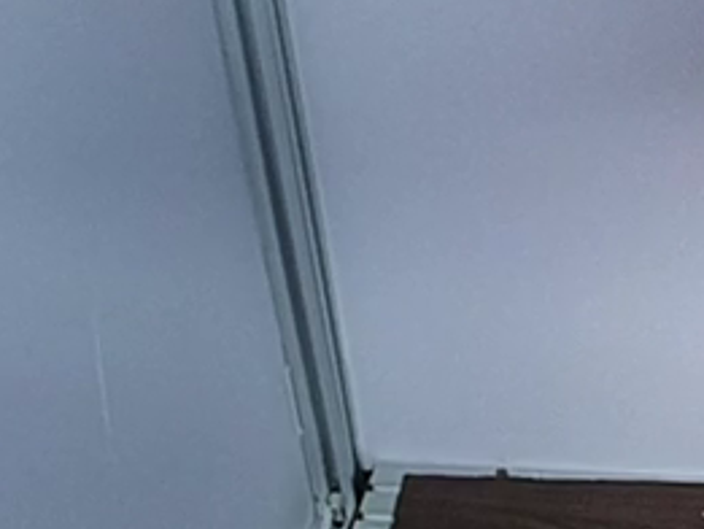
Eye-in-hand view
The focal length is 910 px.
**Question:** I'd like the distance from the camera to point column 470, row 87. Measure in centimeters. No need to be exact.
**Answer:** About 51 centimetres.

**Question:** Find the depth of point column 57, row 284. Measure in centimeters. No need to be exact.
**Answer:** About 34 centimetres.

**Question:** Let me know whether point column 168, row 454 is farther from the camera than 21 centimetres. Yes or no?
**Answer:** Yes.

**Question:** At what distance from the camera does point column 432, row 284 appear, in centimeters? No need to be exact.
**Answer:** About 57 centimetres.

**Question:** How far does the camera sit from point column 600, row 149, in centimeters? No need to be exact.
**Answer:** About 50 centimetres.

**Question:** Need depth of point column 432, row 47 from the camera. Measure in centimeters. No need to be exact.
**Answer:** About 50 centimetres.

